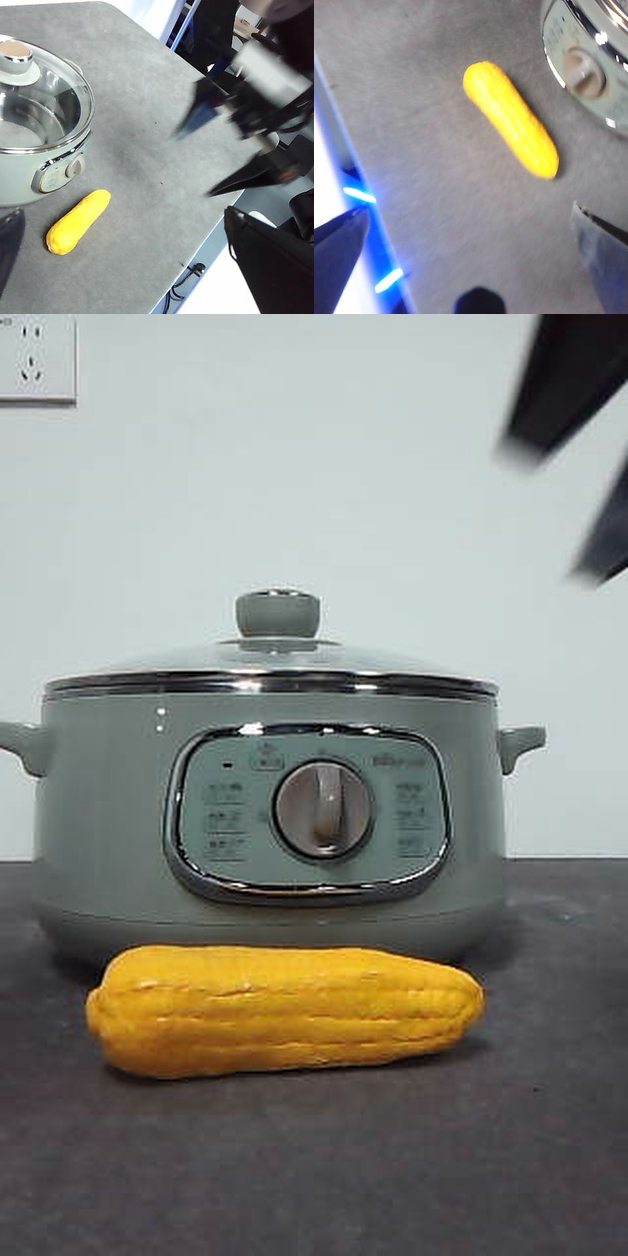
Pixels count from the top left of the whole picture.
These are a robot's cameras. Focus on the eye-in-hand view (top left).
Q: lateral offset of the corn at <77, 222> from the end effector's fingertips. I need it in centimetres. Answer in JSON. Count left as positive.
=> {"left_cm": 6.8}
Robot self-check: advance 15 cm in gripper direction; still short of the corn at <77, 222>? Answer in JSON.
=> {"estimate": true}
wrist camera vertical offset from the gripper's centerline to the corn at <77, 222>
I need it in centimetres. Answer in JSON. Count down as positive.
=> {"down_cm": 16.6}
